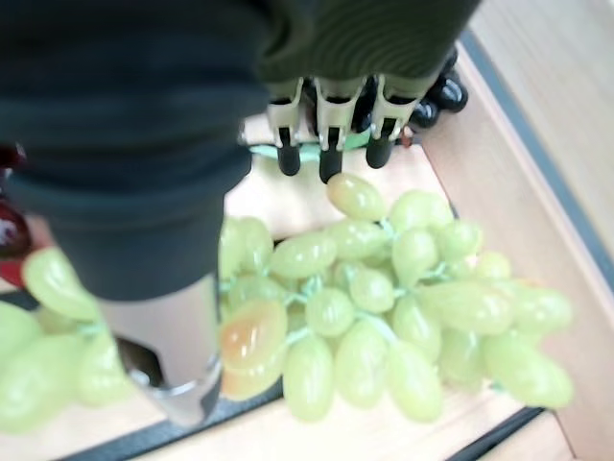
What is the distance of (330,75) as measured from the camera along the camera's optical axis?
0.073 m

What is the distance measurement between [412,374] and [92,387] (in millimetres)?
119

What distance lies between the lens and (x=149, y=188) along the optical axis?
4.6 cm

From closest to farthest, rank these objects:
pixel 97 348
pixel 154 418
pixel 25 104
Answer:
pixel 25 104 → pixel 97 348 → pixel 154 418

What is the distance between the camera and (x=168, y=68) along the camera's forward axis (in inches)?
1.61

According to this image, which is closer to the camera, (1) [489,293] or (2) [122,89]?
(2) [122,89]

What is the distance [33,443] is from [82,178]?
0.145 metres

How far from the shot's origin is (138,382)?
0.067 meters

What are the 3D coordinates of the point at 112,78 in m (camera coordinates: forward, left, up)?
(0.039, 0.023, 0.022)

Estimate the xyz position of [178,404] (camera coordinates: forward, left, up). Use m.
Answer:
(0.073, 0.027, -0.038)

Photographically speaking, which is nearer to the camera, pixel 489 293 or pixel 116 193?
pixel 116 193

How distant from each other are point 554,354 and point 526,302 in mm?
117

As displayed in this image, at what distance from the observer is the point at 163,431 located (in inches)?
5.41

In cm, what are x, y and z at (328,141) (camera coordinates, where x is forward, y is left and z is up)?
(15.4, -1.8, 5.3)

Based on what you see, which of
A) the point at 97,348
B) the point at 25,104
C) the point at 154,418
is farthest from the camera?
the point at 154,418

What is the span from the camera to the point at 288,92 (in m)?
0.120

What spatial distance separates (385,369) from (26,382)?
4.95 inches

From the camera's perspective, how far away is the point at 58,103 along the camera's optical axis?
39 millimetres

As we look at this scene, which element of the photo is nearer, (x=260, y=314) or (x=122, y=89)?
(x=122, y=89)

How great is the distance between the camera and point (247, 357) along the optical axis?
0.108m

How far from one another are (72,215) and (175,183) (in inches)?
0.60

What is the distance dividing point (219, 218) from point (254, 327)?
0.066 meters

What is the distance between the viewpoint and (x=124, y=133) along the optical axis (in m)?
0.041
